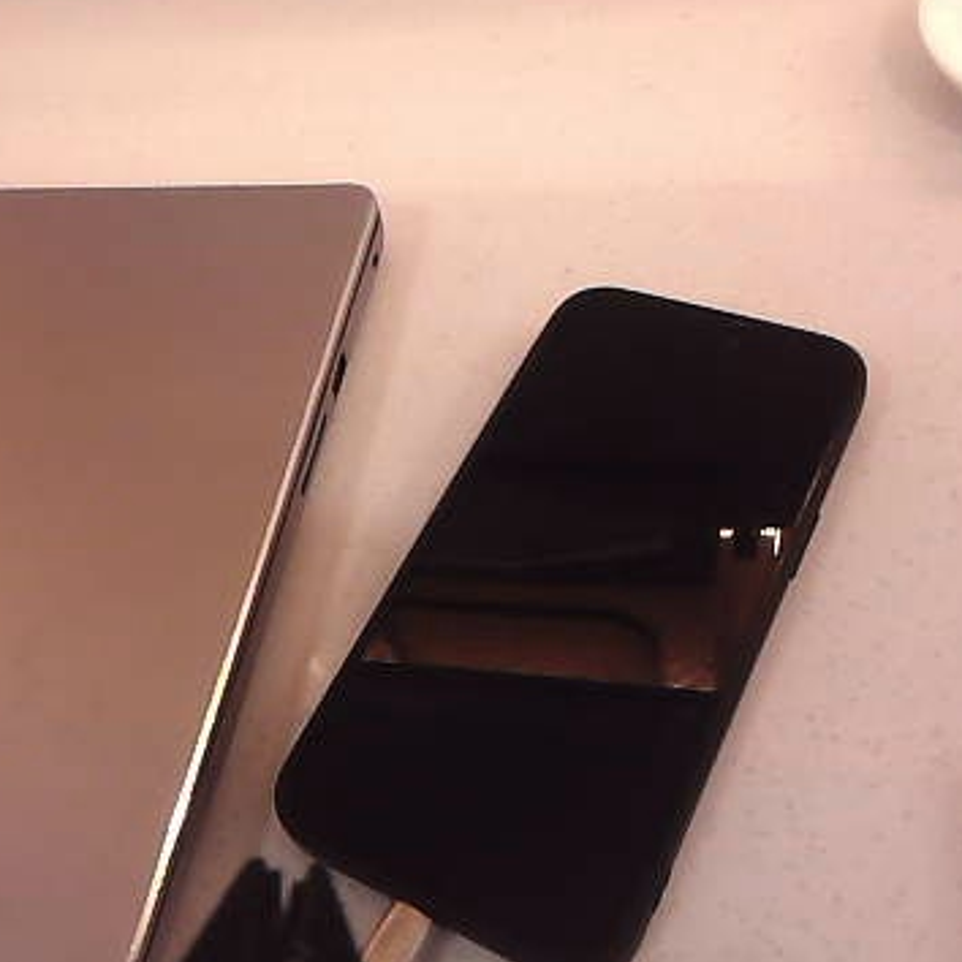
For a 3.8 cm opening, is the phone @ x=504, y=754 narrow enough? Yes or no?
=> no
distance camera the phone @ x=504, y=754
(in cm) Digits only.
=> 25.1
